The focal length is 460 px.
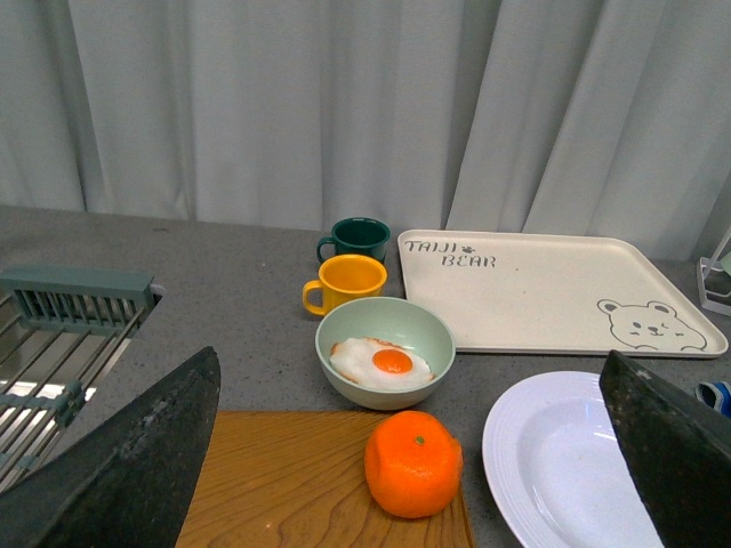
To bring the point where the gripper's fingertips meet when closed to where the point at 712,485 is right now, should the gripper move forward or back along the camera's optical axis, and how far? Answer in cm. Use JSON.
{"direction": "back", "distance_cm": 3.1}

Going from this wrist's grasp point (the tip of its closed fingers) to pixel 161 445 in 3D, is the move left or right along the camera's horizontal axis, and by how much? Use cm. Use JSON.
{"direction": "left", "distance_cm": 4.4}

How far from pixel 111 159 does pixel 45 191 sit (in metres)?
0.147

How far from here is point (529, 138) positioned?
25.12 inches

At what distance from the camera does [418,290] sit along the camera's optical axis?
602mm

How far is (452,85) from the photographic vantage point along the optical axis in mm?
594

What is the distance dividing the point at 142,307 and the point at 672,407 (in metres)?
0.615

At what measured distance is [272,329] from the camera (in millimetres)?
527

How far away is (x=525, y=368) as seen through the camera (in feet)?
1.638

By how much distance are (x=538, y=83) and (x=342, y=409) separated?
19.02 inches

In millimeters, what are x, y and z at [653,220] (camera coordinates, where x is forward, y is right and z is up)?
(689, 441, 91)

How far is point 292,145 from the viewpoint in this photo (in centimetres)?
65.7

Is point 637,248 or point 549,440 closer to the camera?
point 549,440

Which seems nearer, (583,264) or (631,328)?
(631,328)

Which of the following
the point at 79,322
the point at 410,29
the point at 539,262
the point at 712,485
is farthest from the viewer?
the point at 539,262

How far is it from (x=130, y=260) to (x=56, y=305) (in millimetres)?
108

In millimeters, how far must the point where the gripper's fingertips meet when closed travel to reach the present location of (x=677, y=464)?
51

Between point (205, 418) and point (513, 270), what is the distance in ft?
2.034

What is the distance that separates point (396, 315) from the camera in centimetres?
49.0

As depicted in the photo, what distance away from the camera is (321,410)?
43.3 centimetres

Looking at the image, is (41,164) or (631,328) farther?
(41,164)

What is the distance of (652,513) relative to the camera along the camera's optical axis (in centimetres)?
8.3

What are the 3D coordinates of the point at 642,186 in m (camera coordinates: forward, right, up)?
(0.665, 0.409, 0.138)

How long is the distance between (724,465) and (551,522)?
32.4cm

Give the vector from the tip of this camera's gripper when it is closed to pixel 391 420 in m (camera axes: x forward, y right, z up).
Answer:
(0.242, 0.010, -0.087)

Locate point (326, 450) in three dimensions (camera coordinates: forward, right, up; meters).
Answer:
(0.380, -0.032, -0.142)

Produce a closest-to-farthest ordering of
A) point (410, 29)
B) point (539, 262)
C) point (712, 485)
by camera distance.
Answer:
1. point (712, 485)
2. point (410, 29)
3. point (539, 262)
